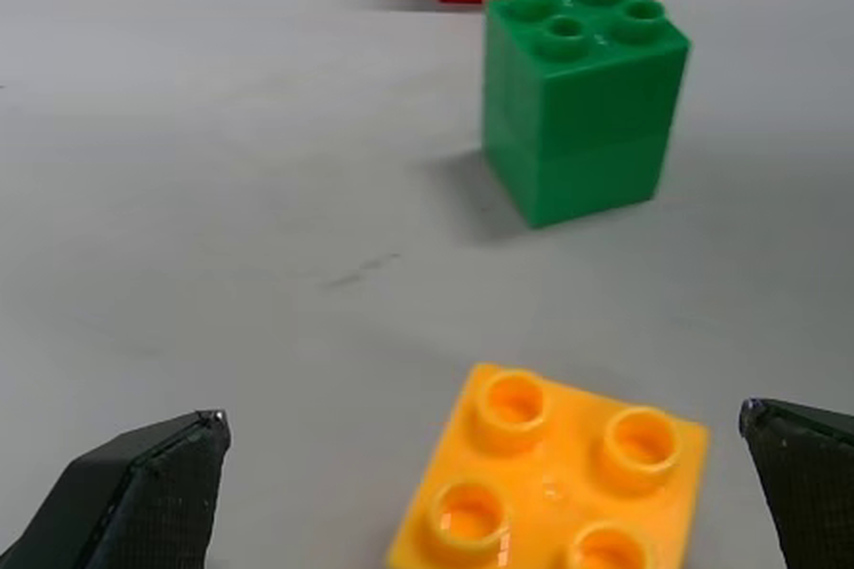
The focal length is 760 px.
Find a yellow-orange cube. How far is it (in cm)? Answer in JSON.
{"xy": [551, 566], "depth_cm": 8.7}
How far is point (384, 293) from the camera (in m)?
0.151
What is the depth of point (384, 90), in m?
0.192
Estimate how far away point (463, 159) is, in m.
0.175
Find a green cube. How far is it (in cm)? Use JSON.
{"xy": [581, 92], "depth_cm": 14.1}
